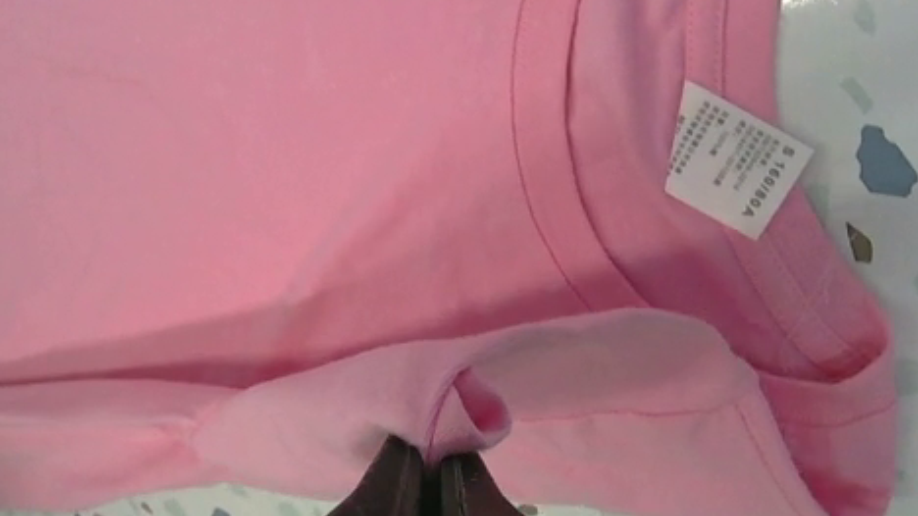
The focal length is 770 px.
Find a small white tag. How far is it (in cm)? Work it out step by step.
Location: (734, 167)
Opposite edges: (676, 136), (785, 194)
Apparent size = sqrt((785 - 676)^2 + (194 - 136)^2) = 123 px
True size: about 3.7 cm
Distance from the camera = focal length * true size / apparent size = 770 * 3.7 / 123 = 23.2 cm
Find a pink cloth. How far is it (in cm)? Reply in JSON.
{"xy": [242, 177], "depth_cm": 33.2}
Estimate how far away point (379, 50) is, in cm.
27.7
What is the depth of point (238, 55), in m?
0.310
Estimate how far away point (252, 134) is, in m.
0.321
